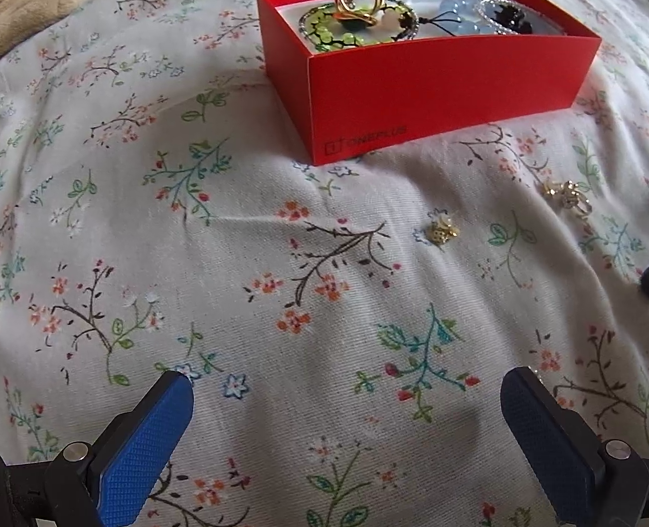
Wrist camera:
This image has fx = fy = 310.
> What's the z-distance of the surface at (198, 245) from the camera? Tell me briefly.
5.7 inches.
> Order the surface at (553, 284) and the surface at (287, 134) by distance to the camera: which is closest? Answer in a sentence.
The closer one is the surface at (553, 284).
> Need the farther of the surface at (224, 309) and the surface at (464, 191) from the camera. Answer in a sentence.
The surface at (464, 191) is deeper.
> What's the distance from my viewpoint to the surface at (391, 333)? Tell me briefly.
Maybe 5.0 inches.
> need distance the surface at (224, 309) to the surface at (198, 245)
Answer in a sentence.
I'd say 1.2 inches.
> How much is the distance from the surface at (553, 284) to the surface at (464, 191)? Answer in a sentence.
The distance is about 2.3 inches.
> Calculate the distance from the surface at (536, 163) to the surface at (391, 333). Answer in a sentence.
That's roughly 4.7 inches.
